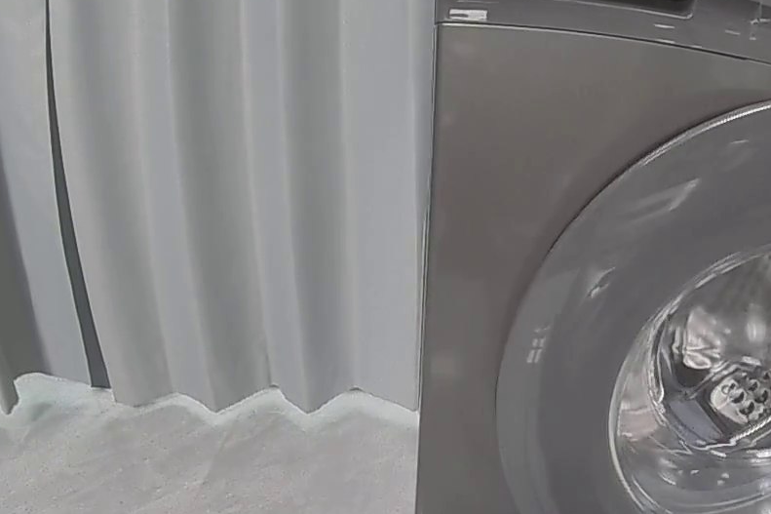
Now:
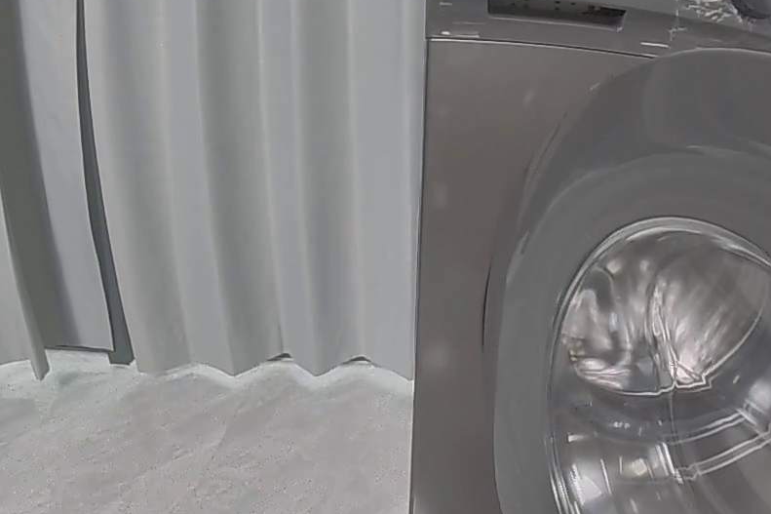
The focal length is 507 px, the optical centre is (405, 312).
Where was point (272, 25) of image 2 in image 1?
[256, 19]
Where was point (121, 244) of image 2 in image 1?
[94, 262]
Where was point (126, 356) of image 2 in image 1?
[102, 384]
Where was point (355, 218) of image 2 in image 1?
[350, 234]
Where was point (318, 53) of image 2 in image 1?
[308, 49]
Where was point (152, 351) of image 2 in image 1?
[129, 381]
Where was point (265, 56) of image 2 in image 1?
[249, 53]
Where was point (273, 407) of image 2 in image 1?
[261, 441]
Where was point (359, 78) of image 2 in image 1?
[354, 78]
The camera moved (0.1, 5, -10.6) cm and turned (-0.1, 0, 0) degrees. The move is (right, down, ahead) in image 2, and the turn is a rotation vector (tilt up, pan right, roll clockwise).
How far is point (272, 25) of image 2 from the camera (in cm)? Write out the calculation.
In image 1: (256, 19)
Lens distortion: too large to triangulate
Estimated depth ≈ 89.7 cm
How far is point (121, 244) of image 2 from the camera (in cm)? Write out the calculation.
In image 1: (94, 262)
Lens distortion: too large to triangulate
Estimated depth ≈ 104.2 cm
